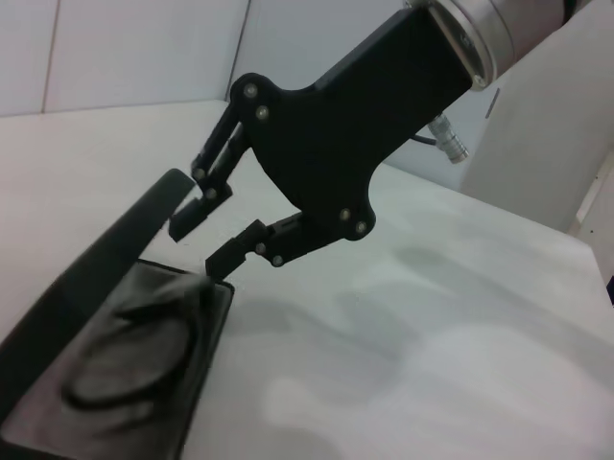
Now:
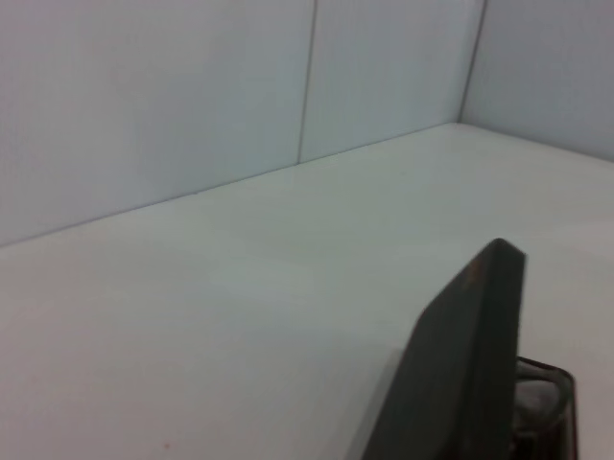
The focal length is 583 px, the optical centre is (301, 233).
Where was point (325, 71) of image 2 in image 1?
[74, 23]
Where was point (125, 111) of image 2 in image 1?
out of view
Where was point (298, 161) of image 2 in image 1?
[43, 110]
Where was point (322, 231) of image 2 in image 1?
[51, 174]
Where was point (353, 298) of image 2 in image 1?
[66, 231]
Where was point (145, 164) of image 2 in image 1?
out of view
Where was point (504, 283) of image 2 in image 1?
[167, 199]
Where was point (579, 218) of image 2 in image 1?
hidden
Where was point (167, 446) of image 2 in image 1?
out of view
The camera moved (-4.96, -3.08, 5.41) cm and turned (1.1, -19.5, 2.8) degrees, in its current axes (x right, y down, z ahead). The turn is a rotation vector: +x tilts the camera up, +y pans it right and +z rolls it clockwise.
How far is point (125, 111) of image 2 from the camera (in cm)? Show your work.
In image 1: out of view, so can't triangulate
Estimated depth ≈ 40.7 cm
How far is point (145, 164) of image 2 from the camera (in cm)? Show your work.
In image 1: out of view, so can't triangulate
Estimated depth ≈ 43.9 cm
